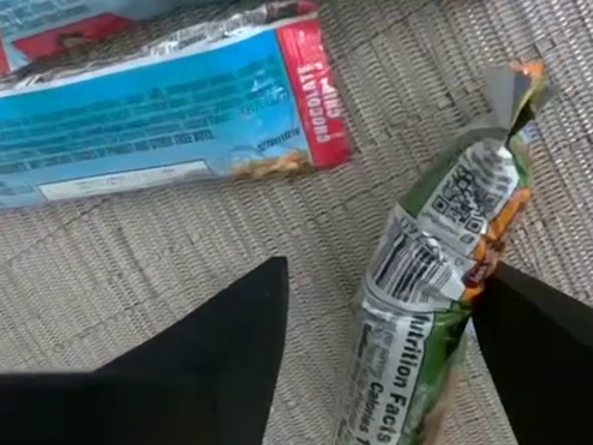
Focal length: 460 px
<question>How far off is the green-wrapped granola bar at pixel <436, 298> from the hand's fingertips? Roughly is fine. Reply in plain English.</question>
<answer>The green-wrapped granola bar at pixel <436, 298> sits 3 cm from the gripper's fingertips.</answer>
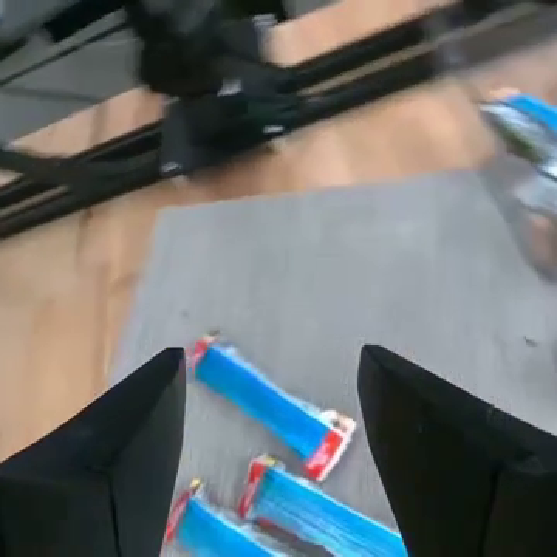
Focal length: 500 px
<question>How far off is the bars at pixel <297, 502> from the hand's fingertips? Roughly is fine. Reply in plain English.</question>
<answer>The bars at pixel <297, 502> sits 22 cm from the gripper's fingertips.</answer>
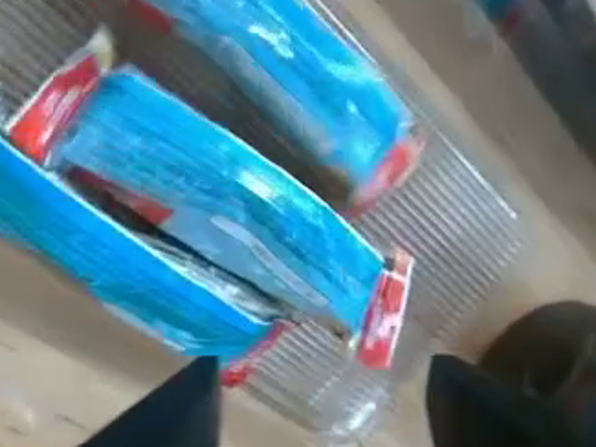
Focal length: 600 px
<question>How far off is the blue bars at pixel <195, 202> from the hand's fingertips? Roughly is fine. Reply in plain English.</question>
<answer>The blue bars at pixel <195, 202> sits 8 cm from the gripper's fingertips.</answer>
